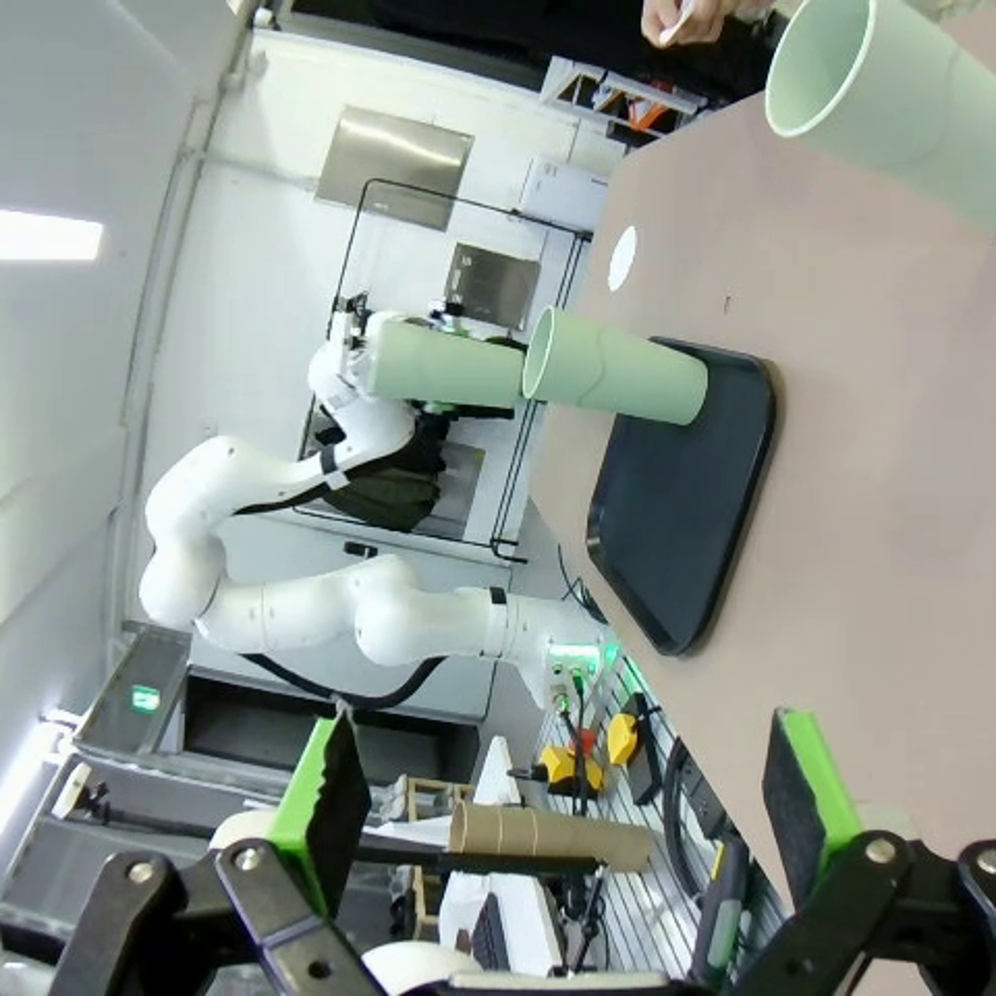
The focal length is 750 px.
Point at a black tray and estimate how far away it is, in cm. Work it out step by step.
Location: (677, 486)
Edges: (633, 616), (721, 352)
Size in pixels = √((721 - 633)² + (616 - 352)²) = 278 px
Physical size ≈ 26.3 cm
Depth = focal length · physical size / size in pixels = 750 · 26.3 / 278 = 71.0 cm
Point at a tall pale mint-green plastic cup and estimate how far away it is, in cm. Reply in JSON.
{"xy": [870, 84], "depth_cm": 24.1}
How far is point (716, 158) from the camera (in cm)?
75.9
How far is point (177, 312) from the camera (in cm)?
402.1
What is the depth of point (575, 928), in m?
0.989
